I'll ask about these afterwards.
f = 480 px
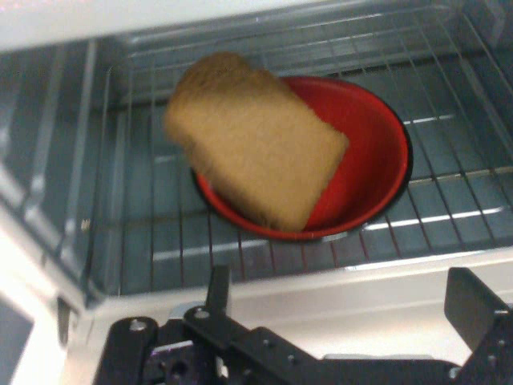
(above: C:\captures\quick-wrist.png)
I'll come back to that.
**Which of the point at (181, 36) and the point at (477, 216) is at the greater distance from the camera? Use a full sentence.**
Between the point at (181, 36) and the point at (477, 216), the more distant from the lens is the point at (181, 36).

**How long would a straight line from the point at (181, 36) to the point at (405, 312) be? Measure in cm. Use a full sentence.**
Measured point to point, the point at (181, 36) and the point at (405, 312) are 41.6cm apart.

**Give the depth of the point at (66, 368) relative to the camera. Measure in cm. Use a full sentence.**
The range from the camera to the point at (66, 368) is 37.9cm.

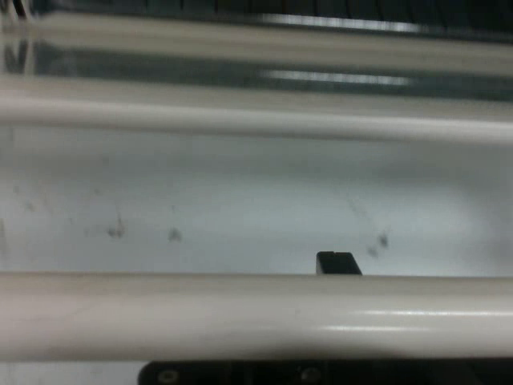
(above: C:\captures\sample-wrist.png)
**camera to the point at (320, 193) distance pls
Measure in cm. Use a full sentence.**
The z-distance from the camera to the point at (320, 193) is 32.6cm.

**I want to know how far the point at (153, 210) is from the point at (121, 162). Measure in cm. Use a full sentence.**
The direct distance between the point at (153, 210) and the point at (121, 162) works out to 4.2cm.

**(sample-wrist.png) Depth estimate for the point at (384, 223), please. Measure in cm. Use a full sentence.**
The camera is separated from the point at (384, 223) by 32.0cm.

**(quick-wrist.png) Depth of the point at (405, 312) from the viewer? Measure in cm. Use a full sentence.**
Along the camera's viewing axis, the point at (405, 312) is 37.6cm out.

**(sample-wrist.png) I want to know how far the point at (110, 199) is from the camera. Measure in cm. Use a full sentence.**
From the lens, the point at (110, 199) is about 30.5cm away.

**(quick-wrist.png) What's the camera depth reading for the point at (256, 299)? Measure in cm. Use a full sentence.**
Along the camera's viewing axis, the point at (256, 299) is 39.4cm out.

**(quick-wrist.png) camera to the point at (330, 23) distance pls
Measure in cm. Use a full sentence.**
The depth at the point at (330, 23) is 57.7cm.

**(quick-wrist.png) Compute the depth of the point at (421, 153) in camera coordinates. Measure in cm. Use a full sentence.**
Along the camera's viewing axis, the point at (421, 153) is 48.0cm out.

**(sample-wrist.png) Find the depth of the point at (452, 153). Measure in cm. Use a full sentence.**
Relative to the camera, the point at (452, 153) sits at a depth of 35.6cm.

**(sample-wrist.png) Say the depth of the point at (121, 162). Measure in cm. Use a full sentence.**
Relative to the camera, the point at (121, 162) sits at a depth of 32.0cm.

